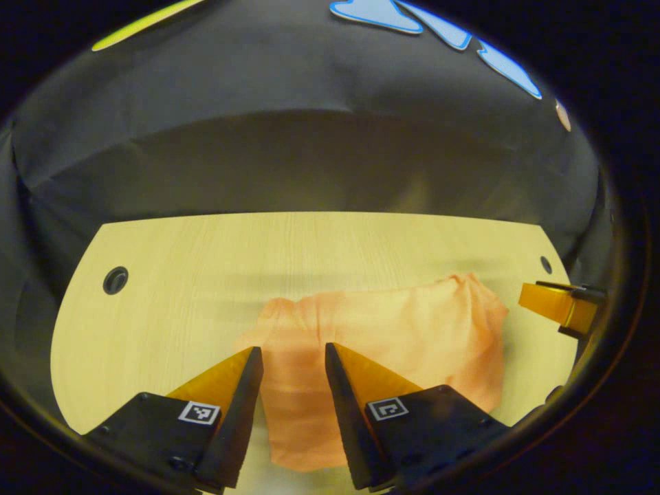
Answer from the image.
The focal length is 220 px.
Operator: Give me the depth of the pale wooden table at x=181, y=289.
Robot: 10.1 inches
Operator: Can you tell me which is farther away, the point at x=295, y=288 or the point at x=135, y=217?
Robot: the point at x=135, y=217
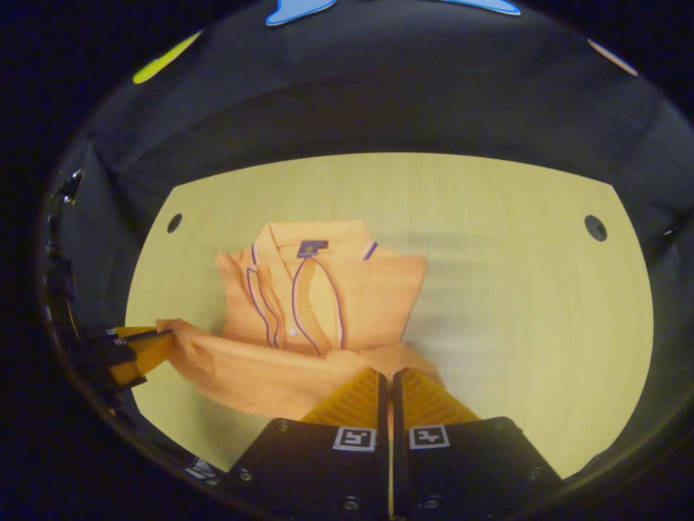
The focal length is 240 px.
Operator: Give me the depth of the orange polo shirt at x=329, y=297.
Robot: 10.9 inches
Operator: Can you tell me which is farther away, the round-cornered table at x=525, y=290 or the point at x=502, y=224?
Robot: the point at x=502, y=224
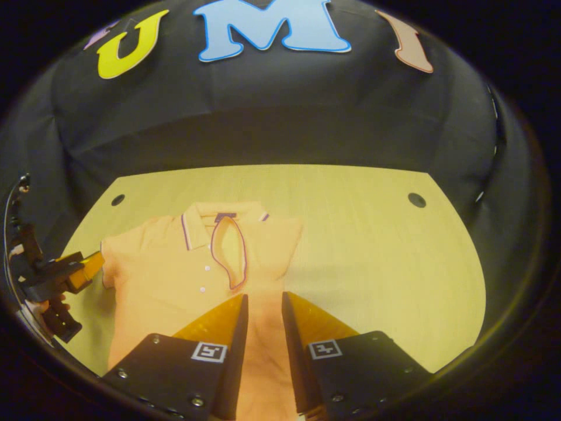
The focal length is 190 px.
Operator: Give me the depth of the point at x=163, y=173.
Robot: 20.9 inches
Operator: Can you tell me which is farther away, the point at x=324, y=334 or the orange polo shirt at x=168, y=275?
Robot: the orange polo shirt at x=168, y=275
